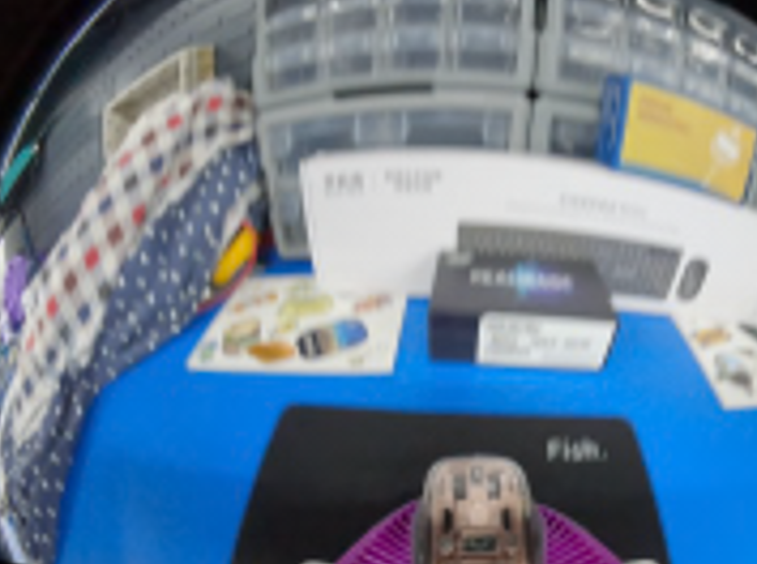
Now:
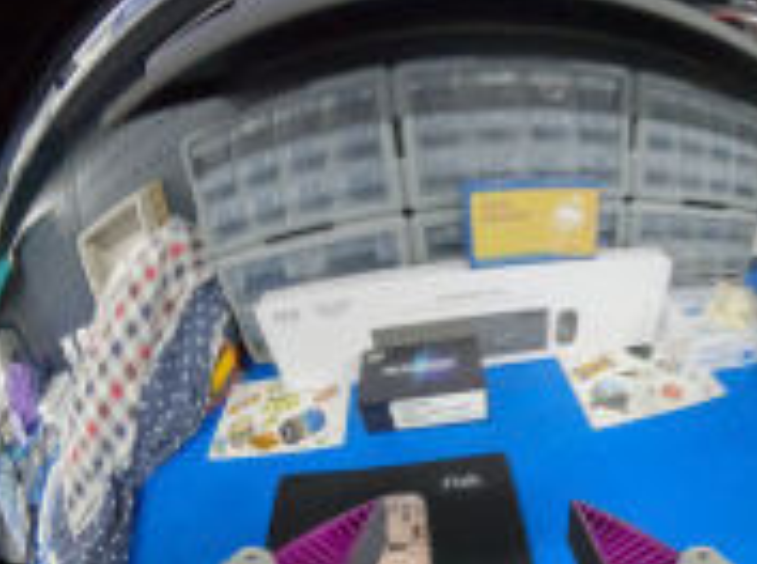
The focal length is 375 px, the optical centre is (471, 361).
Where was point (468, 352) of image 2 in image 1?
[586, 276]
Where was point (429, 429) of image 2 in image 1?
[522, 370]
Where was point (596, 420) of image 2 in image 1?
[725, 398]
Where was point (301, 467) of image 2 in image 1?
[321, 397]
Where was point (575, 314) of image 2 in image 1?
[705, 266]
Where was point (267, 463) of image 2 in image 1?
[270, 383]
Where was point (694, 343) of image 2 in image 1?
out of view
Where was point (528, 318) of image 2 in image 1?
[657, 255]
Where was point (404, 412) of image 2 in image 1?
[495, 336]
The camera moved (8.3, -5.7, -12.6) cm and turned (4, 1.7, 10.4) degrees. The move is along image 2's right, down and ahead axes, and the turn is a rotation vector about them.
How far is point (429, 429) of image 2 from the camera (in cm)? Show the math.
Same point in image 1: (522, 370)
Lens distortion: small
Without the rotation = (522, 370) rotated by (-4, -1.7, -10.4) degrees = (514, 388)
Parallax in x = 514 - 429 = 85 px
Pixels from centre = 514 - 471 = 43 px
Depth = (focal length * move right - pixels from centre * move ahead) / parallax = (375 * 8.3 - 43 * (-12.6)) / 85 = (3112.5 - (-541.8)) / 85 = 3654.3 / 85 = 43.0 cm
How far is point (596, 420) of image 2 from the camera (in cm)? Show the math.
Same point in image 1: (725, 398)
Lens distortion: too large to triangulate
Depth: about 41.6 cm
